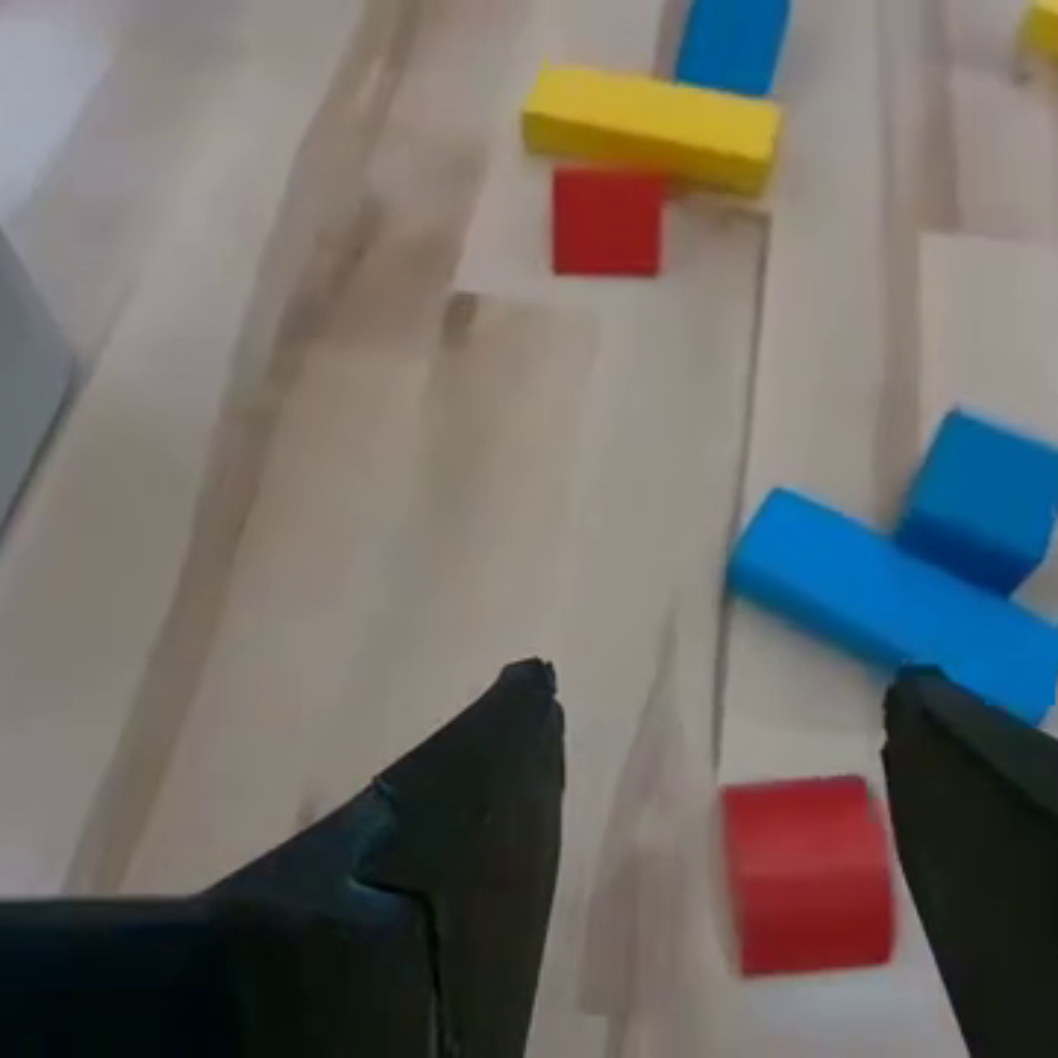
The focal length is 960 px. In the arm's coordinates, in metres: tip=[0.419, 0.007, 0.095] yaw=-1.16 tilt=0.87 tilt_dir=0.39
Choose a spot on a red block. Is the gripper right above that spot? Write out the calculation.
Red block: at (803, 827)
Going straight down, the gripper lands at: (678, 872)
Error right in the picture ≈ 0.024 m
Error up in the picture ≈ 0.005 m
Picture right, in the arm's axes = (cos(yaw), sin(yaw)) = (cos(-1.16), sin(-1.16)) = (0.399, -0.917)
Picture up, in the arm's axes = (-sin(yaw), cos(yaw)) = (0.917, 0.399)
Move = error right × picture right + error up × picture up = 0.024 × (0.399, -0.917) + 0.005 × (0.917, 0.399) = (0.014, -0.020) m
New position = tip + move = (0.419, 0.007) + (0.014, -0.020) = (0.433, -0.013) m
Distance to move = √(0.014² + (-0.020)²) = 0.024 m
Lined up (within 0.02 m)? 0.024 ≥ 0.02, so no
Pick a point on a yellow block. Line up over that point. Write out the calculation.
Yellow block: at (621, 119)
Going straight down, the gripper lands at: (678, 872)
Error right in the picture ≈ -0.014 m
Error up in the picture ≈ 0.206 m
Picture right, in the arm's axes = (cos(yaw), sin(yaw)) = (cos(-1.16), sin(-1.16)) = (0.399, -0.917)
Picture up, in the arm's axes = (-sin(yaw), cos(yaw)) = (0.917, 0.399)
Move = error right × picture right + error up × picture up = -0.014 × (0.399, -0.917) + 0.206 × (0.917, 0.399) = (0.183, 0.095) m
New position = tip + move = (0.419, 0.007) + (0.183, 0.095) = (0.602, 0.102) m
Distance to move = √(0.183² + 0.095²) = 0.206 m
Lined up already (within 0.02 m)? 0.206 ≥ 0.02, so no
